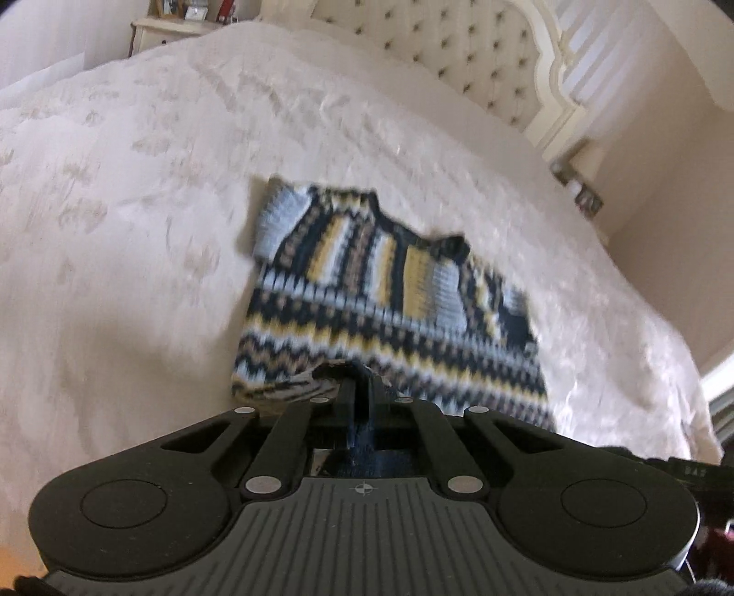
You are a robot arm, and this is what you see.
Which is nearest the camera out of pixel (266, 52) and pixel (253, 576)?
pixel (253, 576)

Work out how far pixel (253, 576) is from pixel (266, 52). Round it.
1.05 meters

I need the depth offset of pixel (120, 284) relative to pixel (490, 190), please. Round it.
-0.58 meters

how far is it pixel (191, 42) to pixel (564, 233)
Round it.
1.20 meters

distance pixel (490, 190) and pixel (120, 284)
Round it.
0.81 meters

